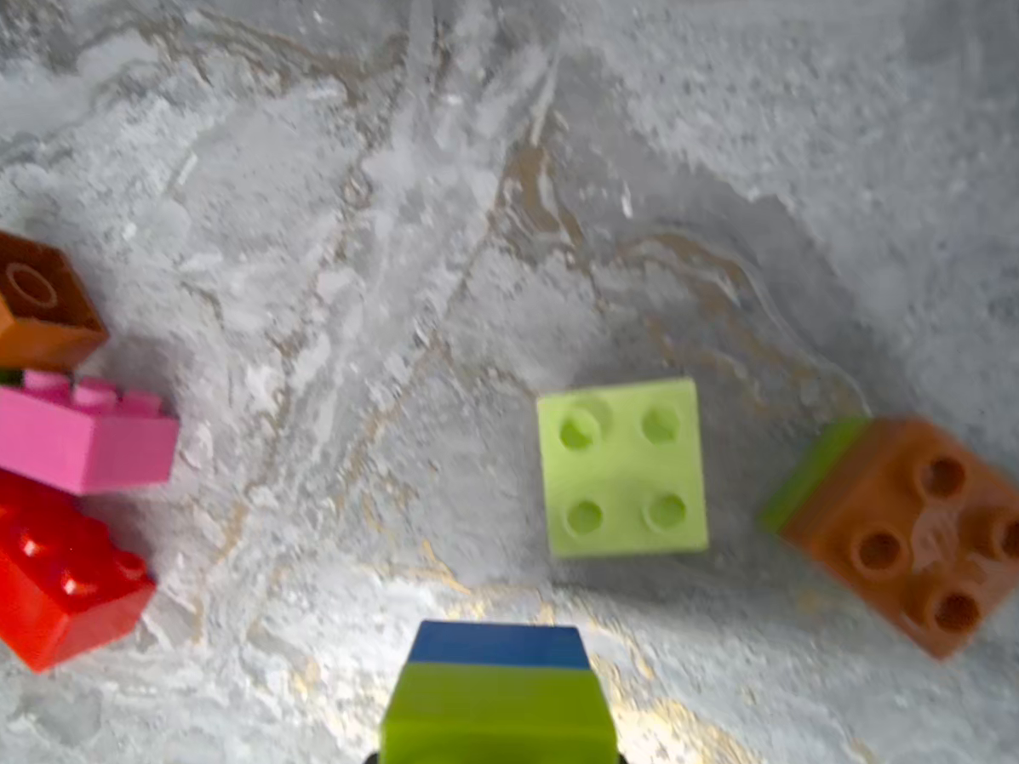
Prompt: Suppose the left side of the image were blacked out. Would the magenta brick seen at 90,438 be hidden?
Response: yes

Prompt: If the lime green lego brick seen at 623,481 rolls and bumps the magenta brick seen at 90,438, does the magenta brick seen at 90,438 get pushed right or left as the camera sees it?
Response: left

